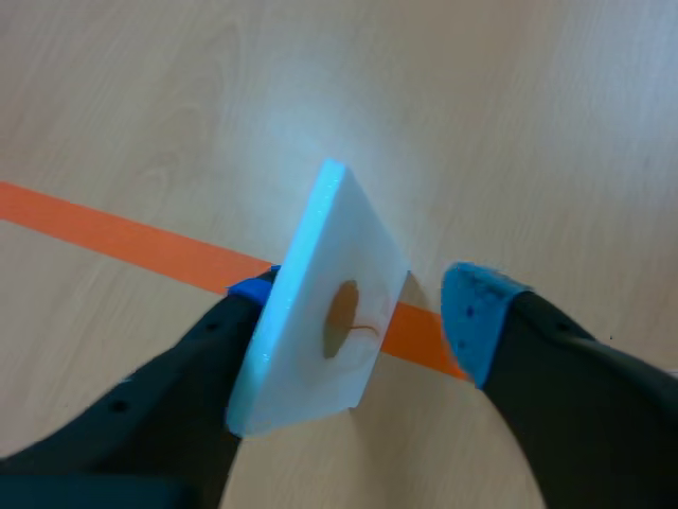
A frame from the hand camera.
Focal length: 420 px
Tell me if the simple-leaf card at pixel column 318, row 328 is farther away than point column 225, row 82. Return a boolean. False
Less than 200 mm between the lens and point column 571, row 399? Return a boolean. True
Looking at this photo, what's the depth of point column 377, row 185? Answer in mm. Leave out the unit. 172
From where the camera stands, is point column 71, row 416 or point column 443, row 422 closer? point column 443, row 422
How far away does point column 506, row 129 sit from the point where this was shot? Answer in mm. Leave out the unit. 165
